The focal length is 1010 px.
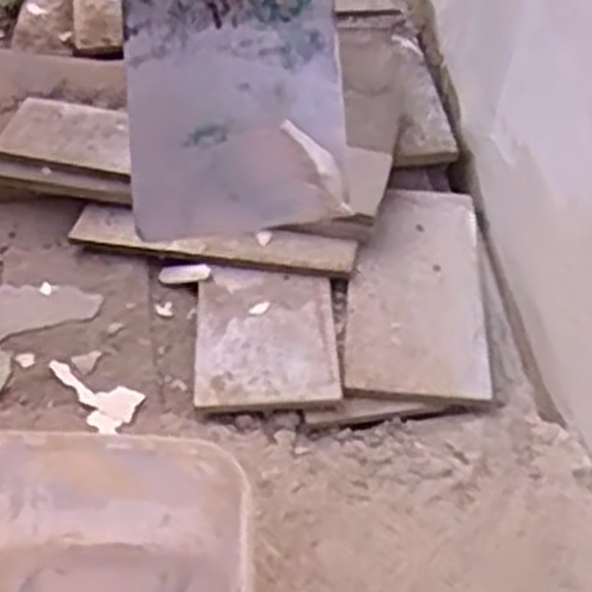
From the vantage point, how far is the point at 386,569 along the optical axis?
0.516 meters

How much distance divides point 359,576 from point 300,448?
0.303 ft

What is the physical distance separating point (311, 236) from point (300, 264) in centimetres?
2.2

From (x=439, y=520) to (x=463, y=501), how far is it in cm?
2.0

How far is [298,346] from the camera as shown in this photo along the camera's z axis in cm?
62.3

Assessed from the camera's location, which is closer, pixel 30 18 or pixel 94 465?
pixel 94 465

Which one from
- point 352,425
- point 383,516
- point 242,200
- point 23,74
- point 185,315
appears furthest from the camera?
point 23,74

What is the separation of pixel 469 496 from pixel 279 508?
0.103 meters

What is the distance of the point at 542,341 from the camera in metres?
0.634

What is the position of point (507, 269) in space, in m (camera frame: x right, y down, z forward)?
(0.144, -0.018, 0.700)

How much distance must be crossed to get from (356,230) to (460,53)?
19.7 centimetres

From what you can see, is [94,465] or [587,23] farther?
[587,23]

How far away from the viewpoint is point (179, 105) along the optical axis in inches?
11.90

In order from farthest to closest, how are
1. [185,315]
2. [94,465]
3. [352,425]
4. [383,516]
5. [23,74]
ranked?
[23,74], [185,315], [352,425], [383,516], [94,465]

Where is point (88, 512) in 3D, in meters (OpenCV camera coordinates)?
(-0.099, 0.104, 0.483)

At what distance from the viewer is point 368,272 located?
2.211 feet

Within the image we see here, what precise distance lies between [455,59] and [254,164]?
1.798 feet

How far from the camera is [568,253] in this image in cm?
59.6

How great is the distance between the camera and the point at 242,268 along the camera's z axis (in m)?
0.675

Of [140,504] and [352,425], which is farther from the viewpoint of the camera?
[352,425]

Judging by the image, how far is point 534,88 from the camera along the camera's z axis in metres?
0.649

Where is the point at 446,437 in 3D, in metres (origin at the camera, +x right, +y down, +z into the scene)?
(0.086, 0.081, 0.591)

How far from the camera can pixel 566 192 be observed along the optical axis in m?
0.602
